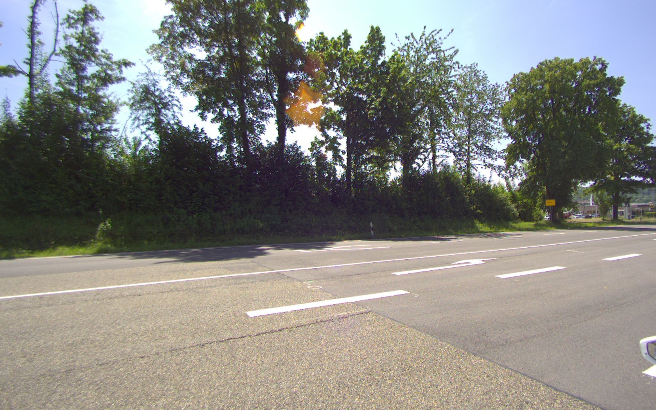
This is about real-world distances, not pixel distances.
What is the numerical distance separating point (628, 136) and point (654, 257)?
53656 millimetres

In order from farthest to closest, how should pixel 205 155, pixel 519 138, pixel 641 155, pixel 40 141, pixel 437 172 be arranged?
pixel 641 155 > pixel 519 138 > pixel 437 172 > pixel 205 155 > pixel 40 141

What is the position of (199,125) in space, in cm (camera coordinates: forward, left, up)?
(1951, 763, 459)

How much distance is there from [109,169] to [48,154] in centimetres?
235

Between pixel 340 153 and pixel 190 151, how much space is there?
11200 millimetres

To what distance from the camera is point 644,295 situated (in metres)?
6.06

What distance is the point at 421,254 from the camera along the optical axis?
10685mm

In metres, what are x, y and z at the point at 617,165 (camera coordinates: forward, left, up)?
(55.54, -47.40, 6.64)

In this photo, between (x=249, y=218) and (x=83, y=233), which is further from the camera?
(x=249, y=218)

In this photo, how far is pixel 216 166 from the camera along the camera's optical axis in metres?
19.0

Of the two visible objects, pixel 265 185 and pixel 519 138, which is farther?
pixel 519 138

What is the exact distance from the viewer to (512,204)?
141 feet

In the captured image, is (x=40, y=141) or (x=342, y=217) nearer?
(x=40, y=141)

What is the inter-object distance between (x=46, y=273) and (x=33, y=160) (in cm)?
1077

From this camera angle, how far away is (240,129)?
2141 centimetres

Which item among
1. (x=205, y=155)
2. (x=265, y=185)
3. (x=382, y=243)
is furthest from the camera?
(x=265, y=185)

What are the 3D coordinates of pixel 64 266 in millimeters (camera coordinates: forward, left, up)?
(8062, 6369, -1358)

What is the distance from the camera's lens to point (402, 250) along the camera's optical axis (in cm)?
1179

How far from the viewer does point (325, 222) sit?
853 inches

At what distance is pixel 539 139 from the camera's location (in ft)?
120

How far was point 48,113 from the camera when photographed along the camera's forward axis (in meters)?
15.7

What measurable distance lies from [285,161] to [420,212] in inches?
489

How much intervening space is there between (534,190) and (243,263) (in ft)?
159
